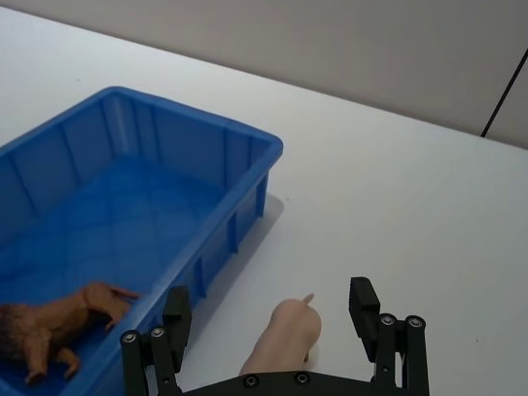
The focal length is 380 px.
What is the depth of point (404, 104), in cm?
49.0
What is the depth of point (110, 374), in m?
0.17
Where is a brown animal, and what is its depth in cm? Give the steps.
Location: (283, 345)
Endpoints: (267, 328), (308, 351)
Size in the image = sqrt((308 - 267)^2 + (351 - 328)^2) = 47 px
Actual size ≈ 2.6 cm
Distance = focal length * actual size / size in the image = 380 * 2.6 / 47 = 21.0 cm
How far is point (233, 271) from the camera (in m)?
0.30
